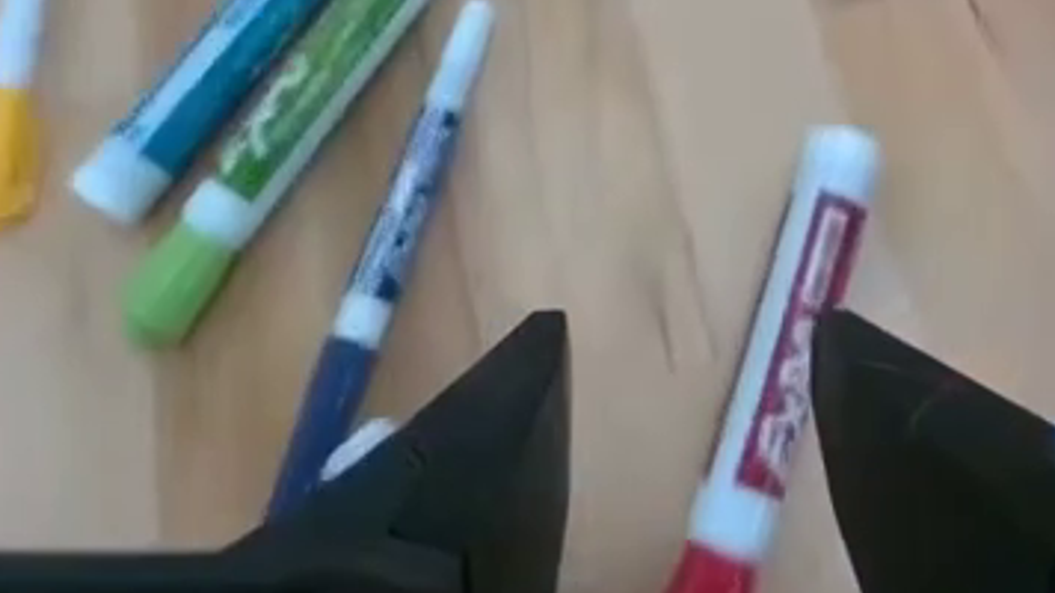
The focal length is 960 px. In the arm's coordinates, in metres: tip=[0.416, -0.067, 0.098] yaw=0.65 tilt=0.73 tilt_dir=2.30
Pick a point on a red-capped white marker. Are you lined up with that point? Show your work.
Red-capped white marker: pixel (766, 407)
Going straight down, the gripper lands at: (682, 436)
Error right in the picture ~ 0.017 m
Error up in the picture ~ 0.004 m
Picture right, in the arm's axes = (cos(yaw), sin(yaw)) = (cos(0.65), sin(0.65)) = (0.796, 0.605)
Picture up, in the arm's axes = (-sin(yaw), cos(yaw)) = (-0.605, 0.796)
Move = error right * picture right + error up * picture up = 0.017 * (0.796, 0.605) + 0.004 * (-0.605, 0.796) = (0.011, 0.013) m
New position = tip + move = (0.416, -0.067) + (0.011, 0.013) = (0.427, -0.054) m
Distance to move = sqrt(0.011**2 + 0.013**2) = 0.017 m
Lined up (within 0.02 m)? 0.017 < 0.02, so yes
